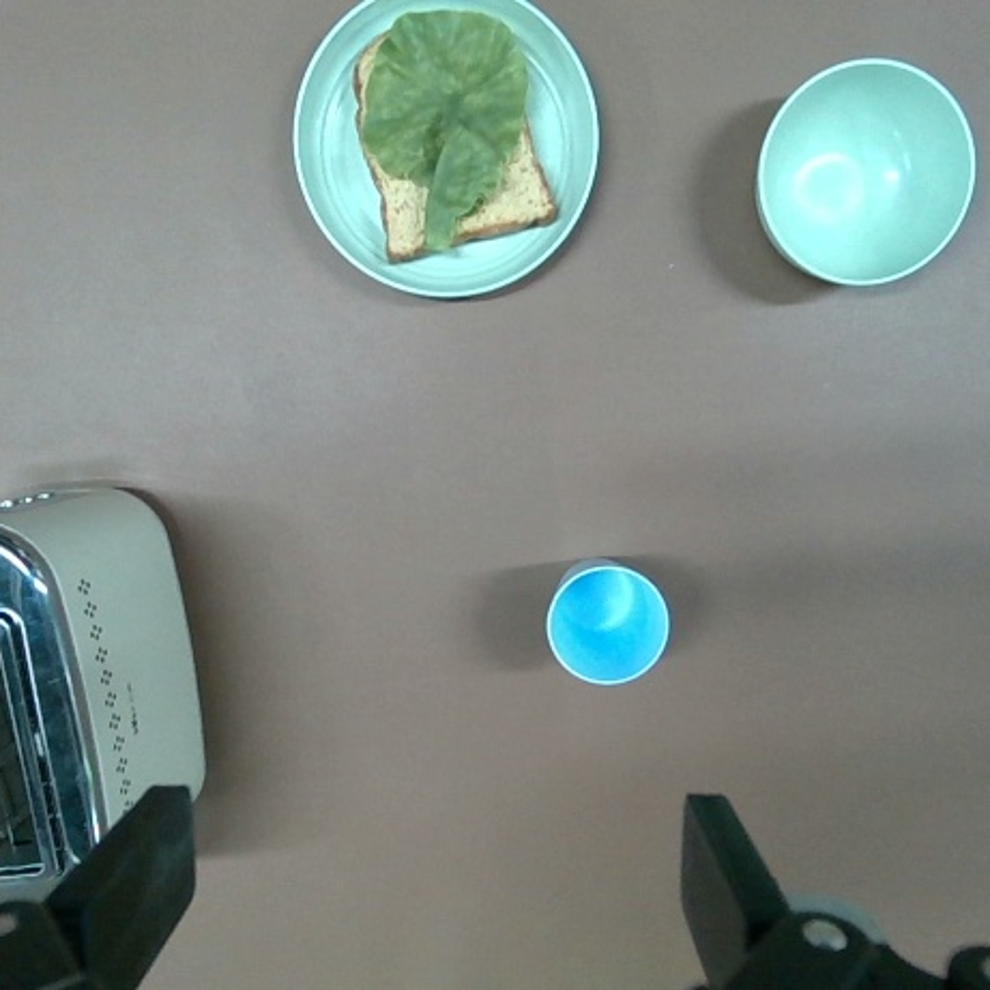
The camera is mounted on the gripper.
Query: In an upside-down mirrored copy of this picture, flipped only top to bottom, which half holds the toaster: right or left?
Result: left
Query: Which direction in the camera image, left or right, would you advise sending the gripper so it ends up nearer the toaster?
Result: left
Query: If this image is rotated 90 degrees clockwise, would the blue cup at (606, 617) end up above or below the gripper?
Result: below
